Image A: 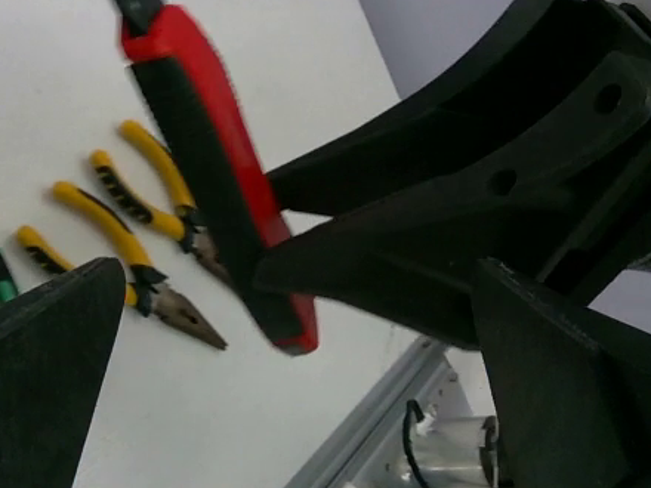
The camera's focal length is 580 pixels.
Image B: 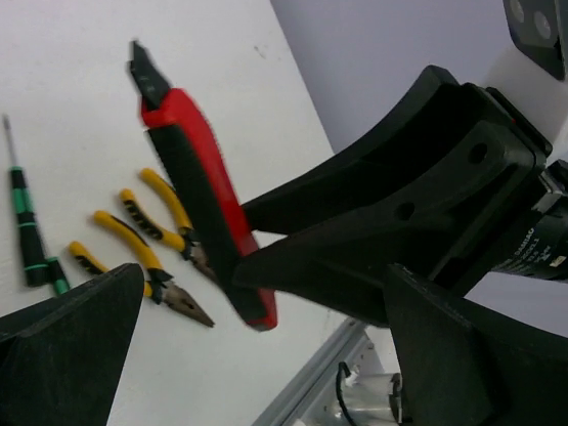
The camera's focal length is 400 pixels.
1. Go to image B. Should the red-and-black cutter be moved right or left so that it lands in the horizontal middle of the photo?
right
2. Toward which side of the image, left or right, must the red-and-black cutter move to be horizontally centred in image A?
right
